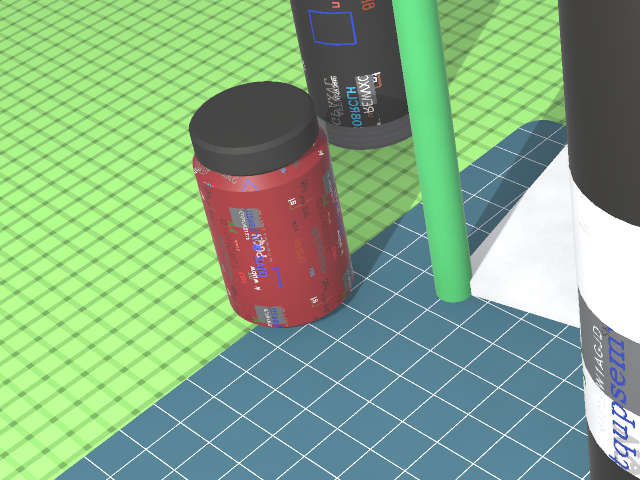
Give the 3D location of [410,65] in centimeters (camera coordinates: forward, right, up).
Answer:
(56.2, 3.7, 7.2)

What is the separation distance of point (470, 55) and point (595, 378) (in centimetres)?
36.7

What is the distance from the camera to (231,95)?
61.4 centimetres

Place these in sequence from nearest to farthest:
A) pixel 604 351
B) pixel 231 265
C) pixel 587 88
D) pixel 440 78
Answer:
pixel 587 88 → pixel 604 351 → pixel 440 78 → pixel 231 265

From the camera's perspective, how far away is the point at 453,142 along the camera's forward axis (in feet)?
1.934

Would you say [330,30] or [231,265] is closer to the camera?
[231,265]

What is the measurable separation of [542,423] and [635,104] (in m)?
0.214

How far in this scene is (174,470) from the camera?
0.583m

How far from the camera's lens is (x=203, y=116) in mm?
604

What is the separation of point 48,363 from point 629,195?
33.9 centimetres

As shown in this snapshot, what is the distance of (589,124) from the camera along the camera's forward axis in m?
0.409

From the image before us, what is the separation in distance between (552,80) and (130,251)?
258mm

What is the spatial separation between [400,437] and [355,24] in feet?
0.764

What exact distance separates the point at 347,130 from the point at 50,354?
0.205 meters

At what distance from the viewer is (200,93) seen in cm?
83.0

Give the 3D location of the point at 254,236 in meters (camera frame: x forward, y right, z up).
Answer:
(0.603, -0.029, 0.002)

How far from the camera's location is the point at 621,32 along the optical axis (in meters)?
0.377

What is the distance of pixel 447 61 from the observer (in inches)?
31.92

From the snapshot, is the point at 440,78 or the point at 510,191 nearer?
the point at 440,78

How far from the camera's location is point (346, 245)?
0.641m

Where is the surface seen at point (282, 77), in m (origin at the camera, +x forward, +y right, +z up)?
(0.828, -0.023, 0.098)

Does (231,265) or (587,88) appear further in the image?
(231,265)

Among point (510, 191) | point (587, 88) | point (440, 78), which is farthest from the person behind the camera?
point (510, 191)
